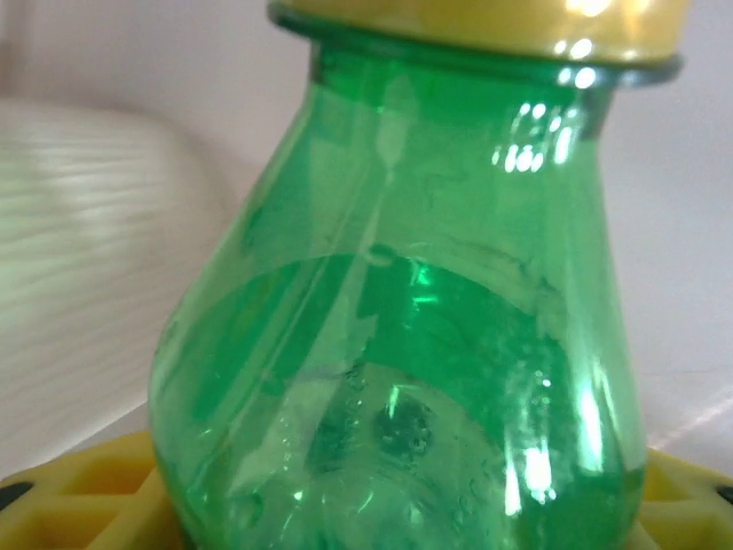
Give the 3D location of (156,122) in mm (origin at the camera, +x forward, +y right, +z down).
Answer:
(334, -156, -114)

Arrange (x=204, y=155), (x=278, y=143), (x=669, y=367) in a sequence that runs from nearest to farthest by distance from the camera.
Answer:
(x=669, y=367)
(x=278, y=143)
(x=204, y=155)

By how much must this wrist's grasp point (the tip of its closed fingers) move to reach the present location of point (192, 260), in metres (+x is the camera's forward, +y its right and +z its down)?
(0.199, -0.113, -0.043)

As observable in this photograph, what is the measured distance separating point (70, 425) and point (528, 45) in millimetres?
310

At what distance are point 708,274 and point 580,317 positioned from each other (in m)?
0.054

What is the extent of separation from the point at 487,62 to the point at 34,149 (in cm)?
23.6

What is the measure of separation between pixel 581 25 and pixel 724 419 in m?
0.181

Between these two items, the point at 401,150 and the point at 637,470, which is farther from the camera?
the point at 401,150

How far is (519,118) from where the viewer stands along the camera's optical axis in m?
0.215

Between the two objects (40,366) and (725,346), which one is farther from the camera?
(40,366)

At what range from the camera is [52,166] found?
235 millimetres

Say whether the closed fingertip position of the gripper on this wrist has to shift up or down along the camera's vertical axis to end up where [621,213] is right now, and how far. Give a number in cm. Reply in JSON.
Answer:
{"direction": "up", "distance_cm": 6.0}

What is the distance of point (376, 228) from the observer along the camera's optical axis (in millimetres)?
236

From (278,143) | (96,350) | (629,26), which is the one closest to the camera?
(629,26)

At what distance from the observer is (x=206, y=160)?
32.5cm

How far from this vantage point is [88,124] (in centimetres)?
27.3

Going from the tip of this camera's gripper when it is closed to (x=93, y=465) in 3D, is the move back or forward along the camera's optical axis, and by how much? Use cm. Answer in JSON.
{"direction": "back", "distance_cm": 2.4}

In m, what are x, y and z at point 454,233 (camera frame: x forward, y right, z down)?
(0.234, 0.047, -0.022)

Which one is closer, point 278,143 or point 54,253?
point 54,253

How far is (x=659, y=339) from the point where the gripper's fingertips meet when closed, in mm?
168

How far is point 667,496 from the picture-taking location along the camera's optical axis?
66 millimetres

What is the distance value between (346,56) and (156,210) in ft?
0.476

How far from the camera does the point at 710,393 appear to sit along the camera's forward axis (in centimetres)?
19.5

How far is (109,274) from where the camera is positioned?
9.57 inches

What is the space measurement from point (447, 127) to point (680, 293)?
13.2cm

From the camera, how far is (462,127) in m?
0.230

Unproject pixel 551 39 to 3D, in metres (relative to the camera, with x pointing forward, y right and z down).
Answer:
(0.198, 0.083, -0.104)
